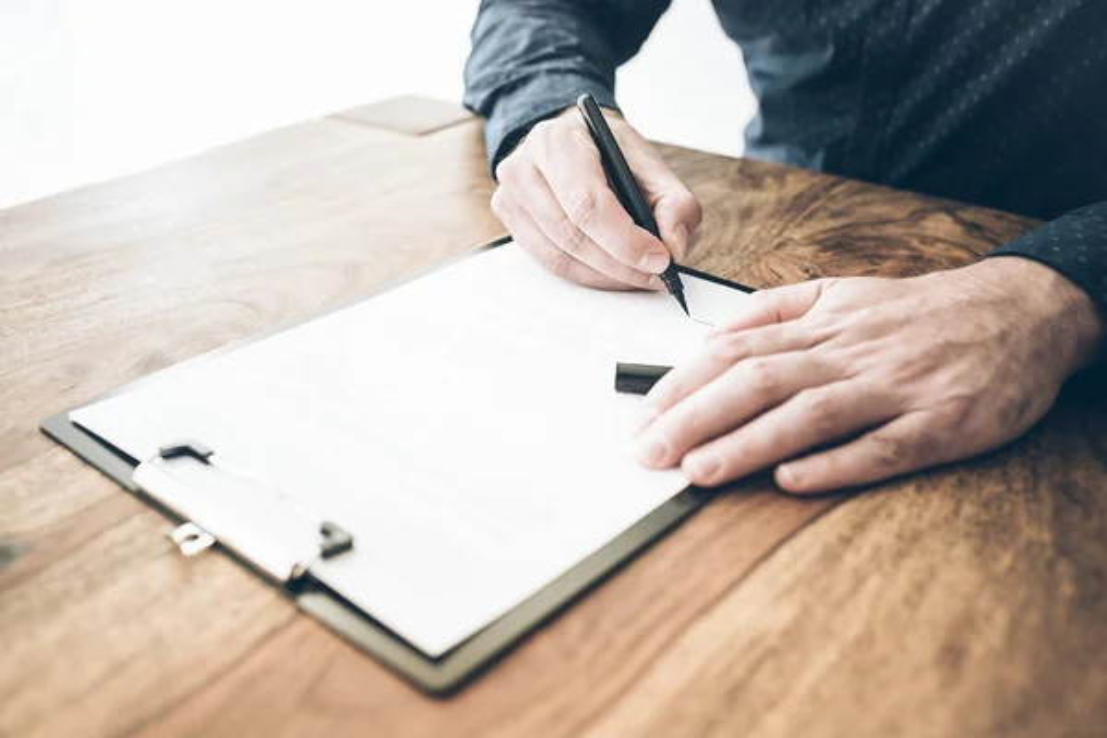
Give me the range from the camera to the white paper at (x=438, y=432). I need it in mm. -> Around 522 mm.
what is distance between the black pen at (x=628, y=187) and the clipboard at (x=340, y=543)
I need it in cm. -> Looks like 29 cm.
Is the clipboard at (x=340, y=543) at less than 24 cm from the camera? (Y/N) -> N
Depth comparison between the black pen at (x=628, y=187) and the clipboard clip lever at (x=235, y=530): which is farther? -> The black pen sits farther back.
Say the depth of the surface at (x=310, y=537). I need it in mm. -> That's 466 mm.
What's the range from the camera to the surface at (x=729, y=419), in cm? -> The depth is 51 cm.
